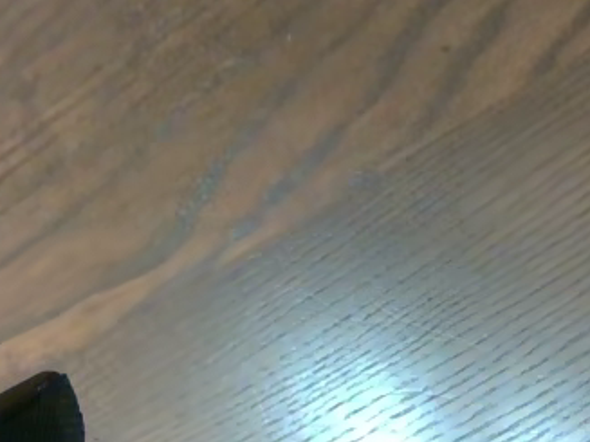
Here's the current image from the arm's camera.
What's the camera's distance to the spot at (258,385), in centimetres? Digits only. 24.8
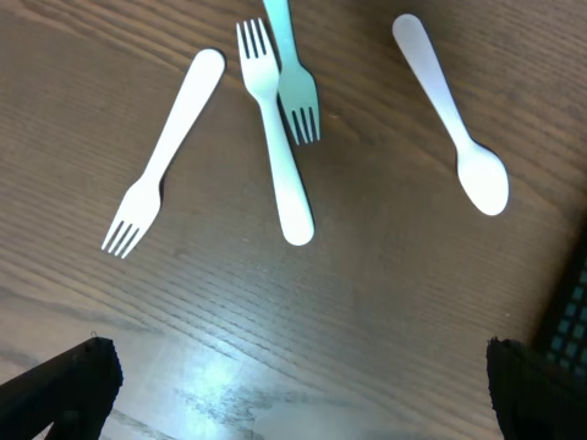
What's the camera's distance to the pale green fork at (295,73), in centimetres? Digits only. 28.3
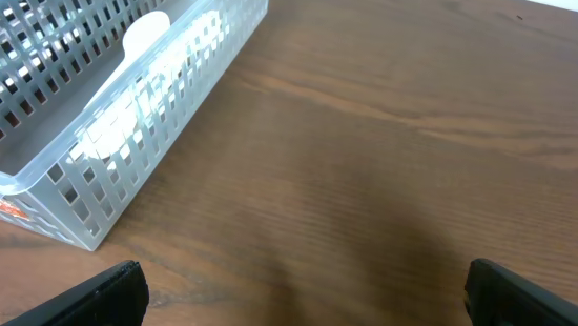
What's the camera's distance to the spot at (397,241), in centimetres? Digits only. 23.5
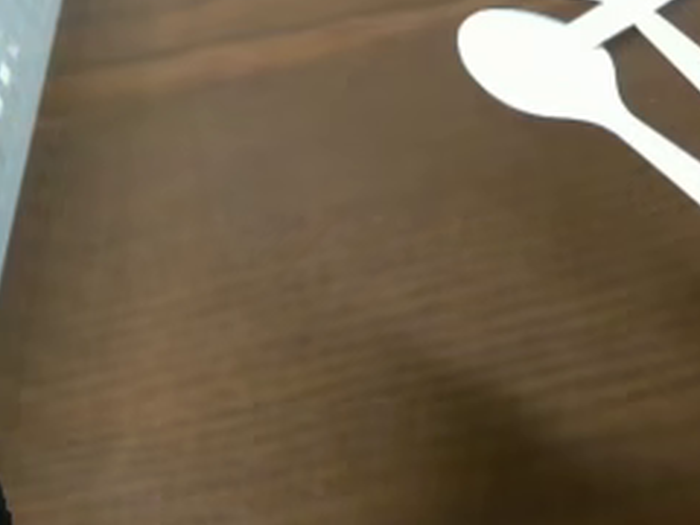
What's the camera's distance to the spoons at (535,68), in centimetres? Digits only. 28.9
